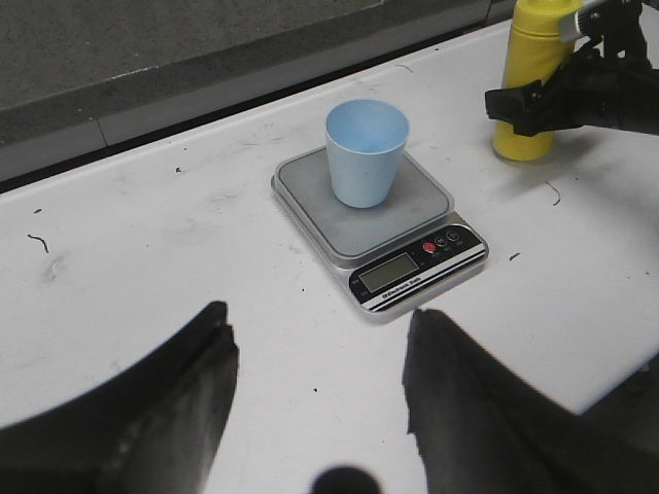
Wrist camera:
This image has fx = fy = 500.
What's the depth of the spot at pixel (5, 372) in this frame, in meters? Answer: 0.416 meters
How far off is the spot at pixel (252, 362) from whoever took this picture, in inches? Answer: 16.7 inches
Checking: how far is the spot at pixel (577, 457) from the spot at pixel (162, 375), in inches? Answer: 2.4 inches
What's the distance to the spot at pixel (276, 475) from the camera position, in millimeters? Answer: 369 millimeters
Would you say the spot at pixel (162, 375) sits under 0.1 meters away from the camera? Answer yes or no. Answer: Yes
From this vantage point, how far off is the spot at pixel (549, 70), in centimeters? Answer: 49.3 centimeters
